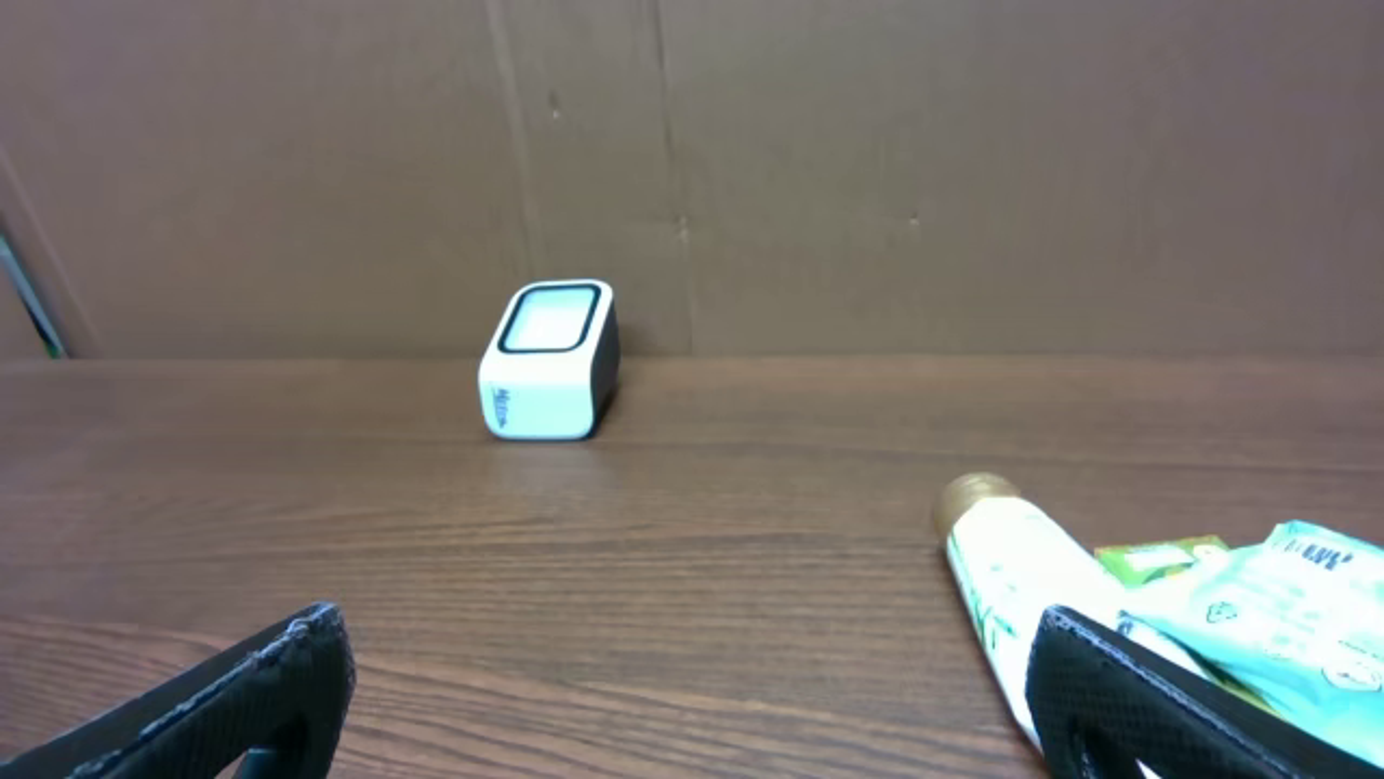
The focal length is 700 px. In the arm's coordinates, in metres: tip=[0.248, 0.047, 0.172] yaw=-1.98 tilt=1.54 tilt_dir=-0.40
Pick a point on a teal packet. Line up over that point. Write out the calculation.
Teal packet: pixel (1276, 606)
Spot straight below the gripper: below the image
Gap right in the image ≈ 0.190 m
Gap up in the image ≈ 0.113 m
Image right, in the arm's axes = (cos(yaw), sin(yaw)) = (cos(-1.98), sin(-1.98)) = (-0.398, -0.917)
Image up, in the arm's axes = (-sin(yaw), cos(yaw)) = (0.917, -0.398)
Move = gap right × image right + gap up × image up = 0.190 × (-0.398, -0.917) + 0.113 × (0.917, -0.398) = (0.028, -0.219) m
Goal = tip + move = (0.248, 0.047) + (0.028, -0.219) = (0.276, -0.172) m
Length of the move = √(0.028² + (-0.219)²) = 0.221 m
Lined up already (within 0.02 m)? 0.221 ≥ 0.02, so no
